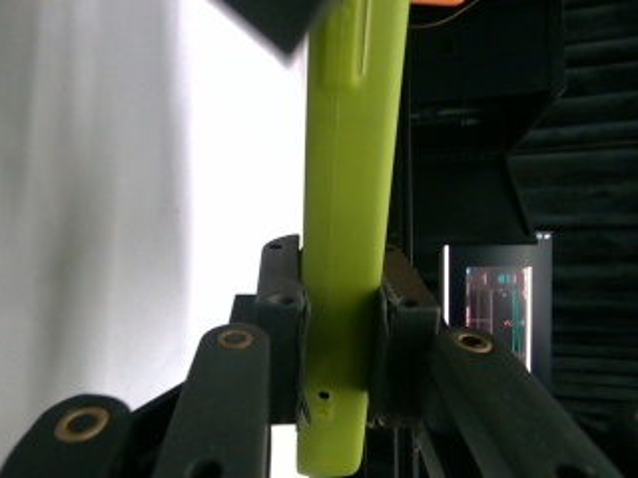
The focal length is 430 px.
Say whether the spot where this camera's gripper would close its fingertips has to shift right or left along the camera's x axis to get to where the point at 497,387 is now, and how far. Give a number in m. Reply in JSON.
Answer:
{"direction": "right", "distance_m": 0.024}

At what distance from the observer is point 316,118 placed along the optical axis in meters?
0.074

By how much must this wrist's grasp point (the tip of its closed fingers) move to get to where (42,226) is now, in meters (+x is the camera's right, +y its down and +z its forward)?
(-0.081, -0.010, 0.009)

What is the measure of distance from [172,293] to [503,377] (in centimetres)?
15.7

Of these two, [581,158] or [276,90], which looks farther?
[581,158]

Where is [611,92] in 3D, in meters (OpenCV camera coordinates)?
(1.723, -0.871, 2.698)

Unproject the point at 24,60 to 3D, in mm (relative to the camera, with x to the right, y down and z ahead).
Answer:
(-84, -51, 116)

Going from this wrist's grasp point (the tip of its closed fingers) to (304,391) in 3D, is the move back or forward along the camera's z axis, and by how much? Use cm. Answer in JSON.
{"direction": "back", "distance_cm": 2.6}

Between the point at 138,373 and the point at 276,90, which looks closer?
the point at 138,373

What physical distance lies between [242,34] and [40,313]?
0.222 metres

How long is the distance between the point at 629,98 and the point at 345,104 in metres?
3.282

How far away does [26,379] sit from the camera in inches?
4.53

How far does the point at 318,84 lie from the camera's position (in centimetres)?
7.2

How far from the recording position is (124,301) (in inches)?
6.22

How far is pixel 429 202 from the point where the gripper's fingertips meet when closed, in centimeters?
127.4

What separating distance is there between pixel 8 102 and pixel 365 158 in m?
0.102

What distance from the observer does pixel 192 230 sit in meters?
0.210

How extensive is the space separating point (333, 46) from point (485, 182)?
4.488 ft

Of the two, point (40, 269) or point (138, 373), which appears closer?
point (40, 269)

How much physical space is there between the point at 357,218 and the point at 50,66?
11.1 cm

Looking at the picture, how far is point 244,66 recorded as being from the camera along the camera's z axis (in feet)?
0.924

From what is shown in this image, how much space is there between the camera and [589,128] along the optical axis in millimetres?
2737

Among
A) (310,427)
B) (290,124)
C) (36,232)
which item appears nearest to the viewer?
(310,427)

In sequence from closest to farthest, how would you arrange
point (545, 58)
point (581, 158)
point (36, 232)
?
point (36, 232) → point (545, 58) → point (581, 158)

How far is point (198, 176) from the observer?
21.6 centimetres

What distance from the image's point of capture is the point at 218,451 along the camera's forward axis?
0.047m

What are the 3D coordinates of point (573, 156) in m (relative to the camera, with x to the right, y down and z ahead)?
(1.546, -0.508, 2.767)
